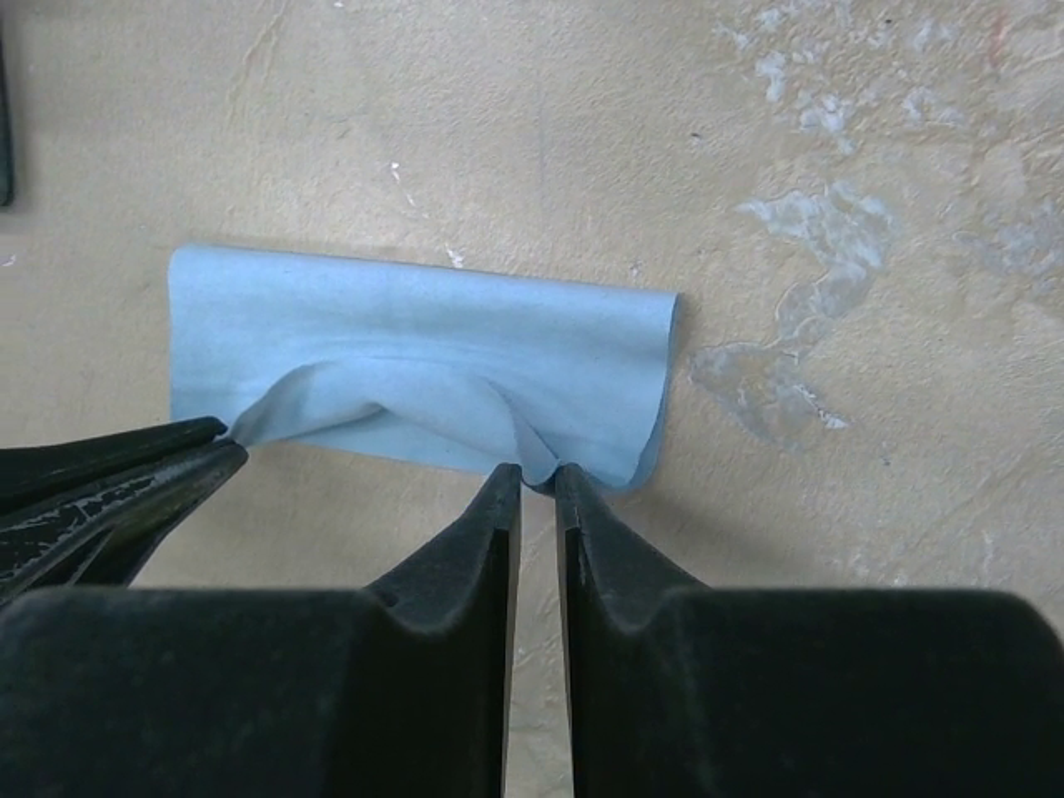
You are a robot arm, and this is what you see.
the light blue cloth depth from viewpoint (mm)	167
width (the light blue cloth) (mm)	54
